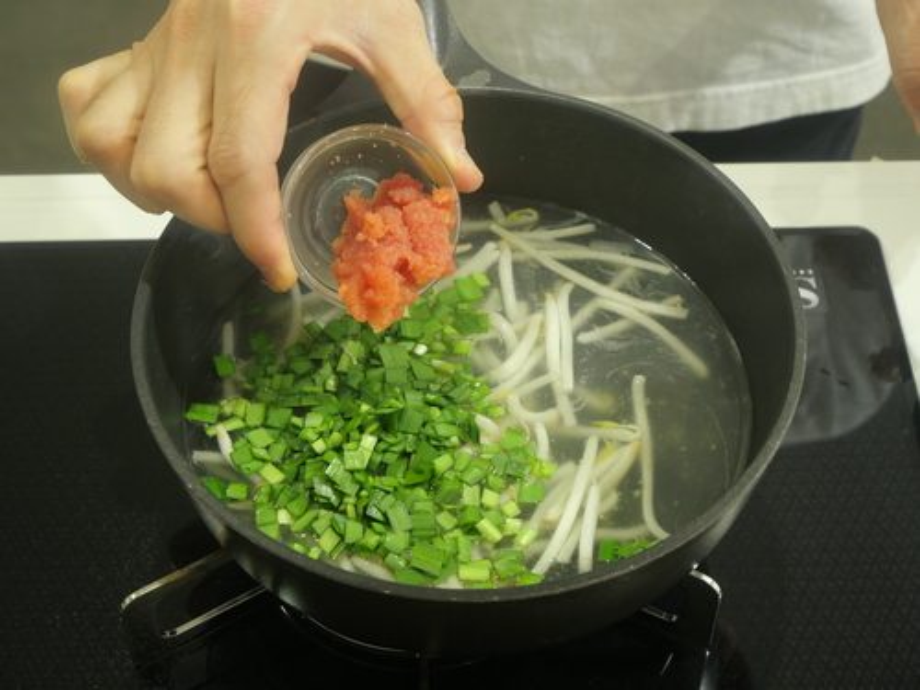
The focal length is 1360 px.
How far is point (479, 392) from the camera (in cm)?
47.4
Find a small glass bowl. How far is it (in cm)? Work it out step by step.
Location: (339, 181)
Opposite edges: (289, 243), (413, 135)
Size in the image = sqrt((413 - 289)^2 + (243 - 135)^2) = 164 px
Actual size: about 5.6 cm
Depth = focal length * actual size / size in the image = 1360 * 5.6 / 164 = 46.4 cm
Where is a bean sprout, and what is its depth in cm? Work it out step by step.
Location: (584, 278)
Opposite edges: (492, 229), (681, 317)
Size in the image = sqrt((681 - 492)^2 + (317 - 229)^2) = 208 px
Actual size: about 8.0 cm
Depth = focal length * actual size / size in the image = 1360 * 8.0 / 208 = 52.3 cm
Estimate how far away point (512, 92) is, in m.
0.476
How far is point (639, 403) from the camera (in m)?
0.482
